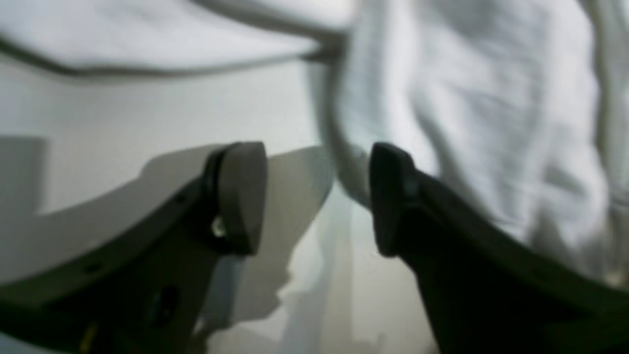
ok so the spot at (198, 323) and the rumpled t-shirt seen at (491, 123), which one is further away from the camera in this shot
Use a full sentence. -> Comparing the spot at (198, 323) with the rumpled t-shirt seen at (491, 123), the object at greater depth is the rumpled t-shirt seen at (491, 123).
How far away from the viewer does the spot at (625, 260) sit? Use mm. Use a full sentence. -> Looking through the camera, the spot at (625, 260) is about 199 mm away.
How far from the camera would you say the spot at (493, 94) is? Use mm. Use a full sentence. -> Along the camera's viewing axis, the spot at (493, 94) is 159 mm out.
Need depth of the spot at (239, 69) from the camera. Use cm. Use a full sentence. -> The range from the camera to the spot at (239, 69) is 12.3 cm.
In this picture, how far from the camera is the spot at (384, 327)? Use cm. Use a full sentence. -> From the lens, the spot at (384, 327) is about 16.5 cm away.
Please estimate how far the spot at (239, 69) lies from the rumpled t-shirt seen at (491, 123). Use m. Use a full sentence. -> The distance of the spot at (239, 69) from the rumpled t-shirt seen at (491, 123) is about 0.147 m.
